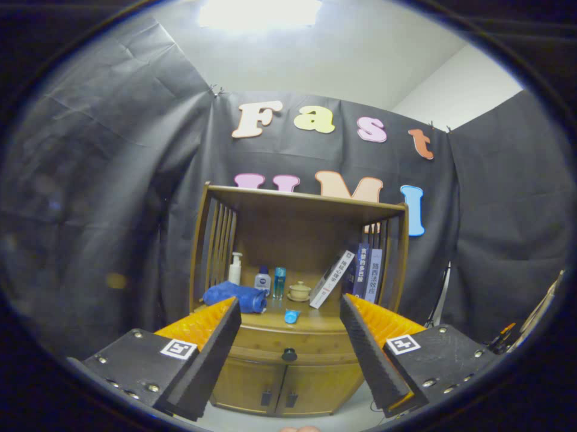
how much further is the small cup @ column 299, row 291 than the countertop @ column 310, row 323 from the cam
Use a full sentence.
=> Measured from the camera, the small cup @ column 299, row 291 sits behind the countertop @ column 310, row 323 by 19.1 cm.
Depth of the spot at column 203, row 203 from the viewer? Use a full sentence.
=> From where the picture was taken, the spot at column 203, row 203 is about 47.6 cm away.
the books @ column 358, row 273 further from lens than the blue towel @ column 249, row 299
(yes/no)
=> Yes.
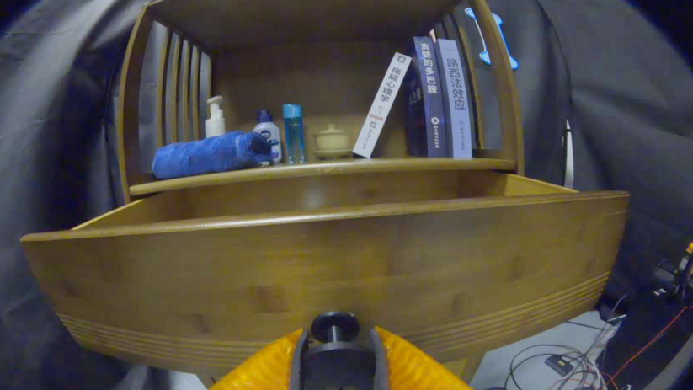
Depth of the spot at column 393, row 61 from the viewer? Use a full sentence.
=> From where the picture was taken, the spot at column 393, row 61 is about 46.7 cm away.
the countertop @ column 384, row 165 further from lens than the wooden drawer @ column 324, row 268
(yes/no)
=> Yes.
